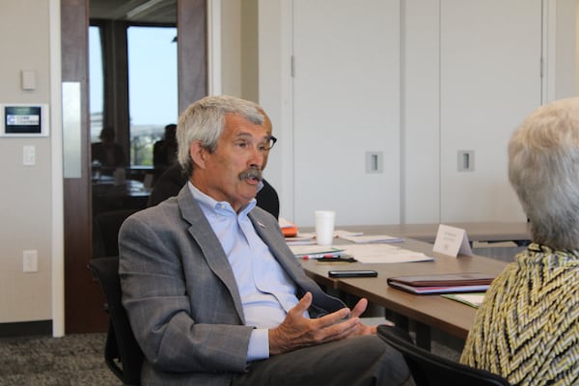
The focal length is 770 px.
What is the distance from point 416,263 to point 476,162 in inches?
113

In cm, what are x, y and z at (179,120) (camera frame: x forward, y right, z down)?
(239, -34, -22)

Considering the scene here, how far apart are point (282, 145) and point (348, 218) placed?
684 mm

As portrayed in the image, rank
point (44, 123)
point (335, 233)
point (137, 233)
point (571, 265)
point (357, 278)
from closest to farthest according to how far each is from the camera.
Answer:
point (571, 265) → point (137, 233) → point (357, 278) → point (335, 233) → point (44, 123)

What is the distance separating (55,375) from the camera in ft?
13.2

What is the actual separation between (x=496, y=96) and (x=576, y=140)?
4.34m

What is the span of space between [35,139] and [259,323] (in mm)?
3211

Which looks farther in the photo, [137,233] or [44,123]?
[44,123]

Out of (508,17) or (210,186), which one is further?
(508,17)

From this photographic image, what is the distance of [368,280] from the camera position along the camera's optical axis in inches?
94.7

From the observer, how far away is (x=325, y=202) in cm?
512

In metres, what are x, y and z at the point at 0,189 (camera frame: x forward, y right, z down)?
(4.82, -1.80, -0.02)

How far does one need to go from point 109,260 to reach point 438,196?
3559mm

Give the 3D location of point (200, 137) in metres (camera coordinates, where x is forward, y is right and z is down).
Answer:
(2.32, -0.27, -0.17)

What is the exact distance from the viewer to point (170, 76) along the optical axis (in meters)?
5.14

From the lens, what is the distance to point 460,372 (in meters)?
1.13

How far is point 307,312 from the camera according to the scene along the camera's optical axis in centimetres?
231

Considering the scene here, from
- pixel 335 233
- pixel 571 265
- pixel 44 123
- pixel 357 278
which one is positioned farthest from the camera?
pixel 44 123

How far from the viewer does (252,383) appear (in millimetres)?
1869

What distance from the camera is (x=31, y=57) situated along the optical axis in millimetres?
4844

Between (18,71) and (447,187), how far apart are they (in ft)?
9.58

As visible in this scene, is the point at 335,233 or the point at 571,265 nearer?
the point at 571,265

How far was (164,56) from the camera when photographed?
5.12 m
